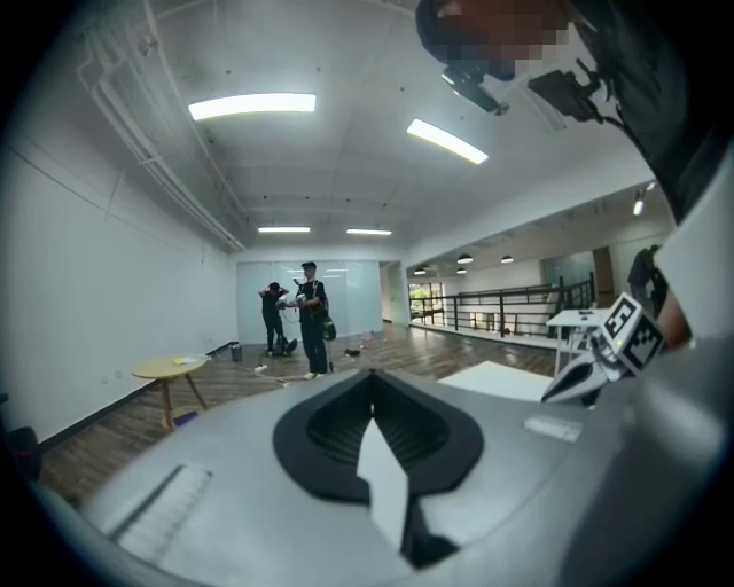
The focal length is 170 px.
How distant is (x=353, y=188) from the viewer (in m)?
3.386

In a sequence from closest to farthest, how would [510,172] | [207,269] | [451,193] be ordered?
[510,172] → [207,269] → [451,193]

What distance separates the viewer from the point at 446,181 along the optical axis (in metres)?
3.164

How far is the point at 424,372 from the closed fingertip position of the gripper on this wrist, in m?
2.349

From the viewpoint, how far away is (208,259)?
2.747 m

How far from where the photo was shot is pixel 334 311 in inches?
176.96

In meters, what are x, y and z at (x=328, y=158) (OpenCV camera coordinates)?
(-0.640, -2.196, 2.485)

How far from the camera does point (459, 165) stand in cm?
266.2

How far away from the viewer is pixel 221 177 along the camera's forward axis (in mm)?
1655

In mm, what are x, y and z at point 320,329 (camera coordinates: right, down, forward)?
(-598, 520, 2180)

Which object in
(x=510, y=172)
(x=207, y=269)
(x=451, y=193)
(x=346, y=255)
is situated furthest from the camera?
(x=346, y=255)

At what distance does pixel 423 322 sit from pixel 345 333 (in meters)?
2.253

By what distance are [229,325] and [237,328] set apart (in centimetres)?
22.1

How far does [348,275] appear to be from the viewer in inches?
184.27

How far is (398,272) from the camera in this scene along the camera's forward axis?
5291 millimetres

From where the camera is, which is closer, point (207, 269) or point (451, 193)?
point (207, 269)

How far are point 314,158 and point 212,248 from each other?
2.724 metres

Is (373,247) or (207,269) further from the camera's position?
(373,247)

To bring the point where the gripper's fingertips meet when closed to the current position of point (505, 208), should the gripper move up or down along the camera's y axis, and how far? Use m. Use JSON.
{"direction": "up", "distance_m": 1.439}

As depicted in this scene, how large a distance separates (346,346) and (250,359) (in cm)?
188.9

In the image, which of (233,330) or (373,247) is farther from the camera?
(373,247)

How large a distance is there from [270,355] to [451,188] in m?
5.129

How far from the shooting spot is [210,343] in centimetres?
267.9

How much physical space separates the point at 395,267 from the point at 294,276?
3008 mm

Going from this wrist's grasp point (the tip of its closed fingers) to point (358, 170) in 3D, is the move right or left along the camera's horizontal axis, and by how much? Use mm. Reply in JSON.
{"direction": "left", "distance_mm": 163}

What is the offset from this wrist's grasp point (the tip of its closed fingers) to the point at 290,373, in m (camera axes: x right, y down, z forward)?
(-1.109, 1.162, 2.156)

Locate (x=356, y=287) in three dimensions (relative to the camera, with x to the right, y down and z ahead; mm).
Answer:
(-293, -65, 4726)
